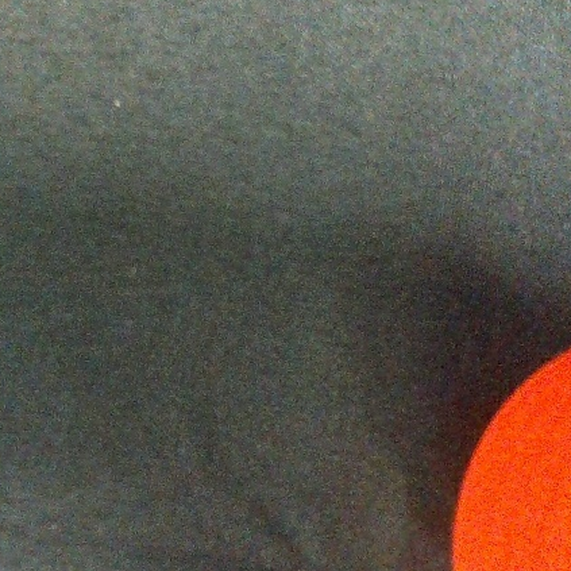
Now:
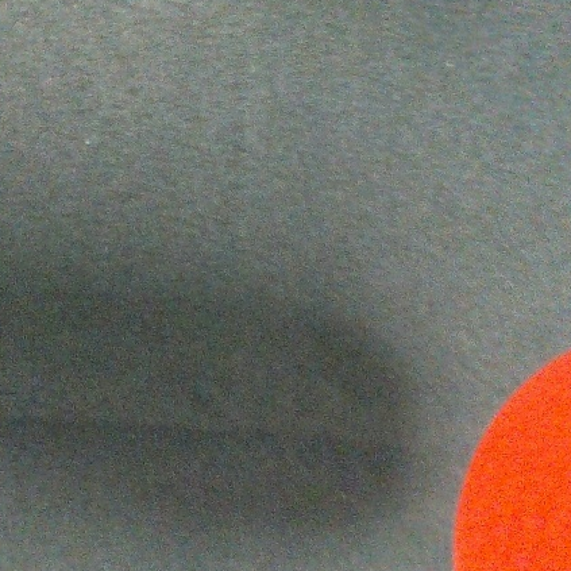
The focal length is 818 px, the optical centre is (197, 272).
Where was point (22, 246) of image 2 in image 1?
[5, 256]
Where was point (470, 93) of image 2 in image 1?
out of view
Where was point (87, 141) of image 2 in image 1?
[117, 104]
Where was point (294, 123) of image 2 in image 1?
[439, 101]
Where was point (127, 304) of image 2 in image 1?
[158, 358]
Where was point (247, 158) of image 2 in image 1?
[361, 150]
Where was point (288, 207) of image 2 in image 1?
[417, 229]
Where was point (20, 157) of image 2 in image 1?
[14, 120]
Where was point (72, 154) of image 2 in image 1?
[93, 122]
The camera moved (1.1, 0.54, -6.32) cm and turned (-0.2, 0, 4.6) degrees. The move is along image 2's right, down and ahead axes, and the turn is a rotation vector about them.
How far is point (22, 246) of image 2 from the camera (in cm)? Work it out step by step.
Match in image 1: (5, 256)
Lens distortion: small
Without the rotation = (5, 256) rotated by (0.2, 0, -4.6) degrees = (4, 269)
Parallax in y = 269 - 246 = 23 px
Pixels from centre = 269 - 272 = -3 px
Depth = (focal length × move down - pixels from centre × move ahead) / parallax = (818 × 0.54 - (-3) × (-6.32)) / 23 = (441.72 - 18.96) / 23 = 422.76 / 23 = 18.4 cm
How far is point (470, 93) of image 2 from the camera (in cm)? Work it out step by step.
Match in image 1: out of view, so can't triangulate
Depth by eye ≈ 18.0 cm
